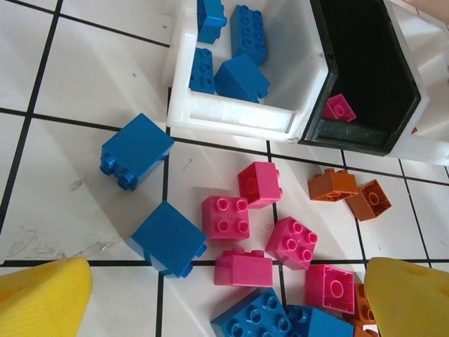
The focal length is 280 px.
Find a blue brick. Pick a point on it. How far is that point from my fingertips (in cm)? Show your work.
Where the fingertips would meet: at (227, 271), depth ≈ 9.4 cm
Blue brick: at (135, 151), depth ≈ 18.5 cm
Ahead = object depth − fingertip depth = 18.5 − 9.4 = 9.1 cm
Right of the fingertips ≈ -6.0 cm
Down from the fingertips ≈ -4.7 cm
Distance = √(ahead² + right² + down²) = √(9.1² + (-6.0)² + (-4.7)²) = 11.9 cm
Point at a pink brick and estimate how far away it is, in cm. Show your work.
Position in the image: (292, 242)
Edges: (273, 230), (312, 257)
Size in the image = √((312 − 273)² + (257 − 230)²) = 47 px
Real size ≈ 3.7 cm
Distance = focal length × real size ÷ size in the image = 280 × 3.7 ÷ 47 = 22.0 cm
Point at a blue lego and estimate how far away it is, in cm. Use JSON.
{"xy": [257, 316], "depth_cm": 18.9}
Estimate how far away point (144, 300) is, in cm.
18.3
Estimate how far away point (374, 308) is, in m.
0.089
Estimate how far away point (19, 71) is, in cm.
20.3
